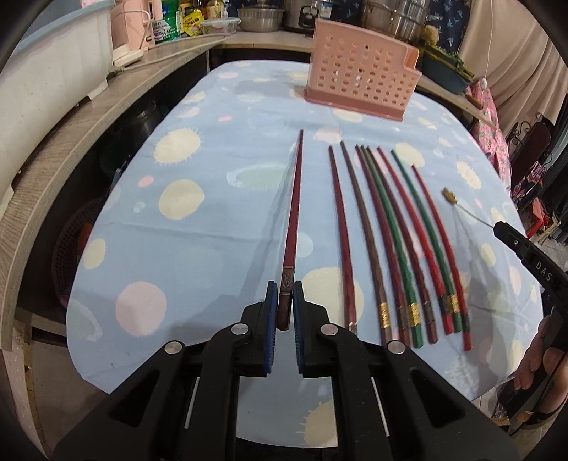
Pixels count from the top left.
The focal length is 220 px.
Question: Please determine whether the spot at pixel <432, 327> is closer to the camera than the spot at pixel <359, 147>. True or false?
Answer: True.

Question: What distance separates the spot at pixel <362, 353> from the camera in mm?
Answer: 60mm.

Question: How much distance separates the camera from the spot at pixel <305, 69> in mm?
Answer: 414mm.

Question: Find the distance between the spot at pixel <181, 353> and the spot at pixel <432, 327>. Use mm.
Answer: 189mm.

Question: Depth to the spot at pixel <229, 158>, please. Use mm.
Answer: 224mm.

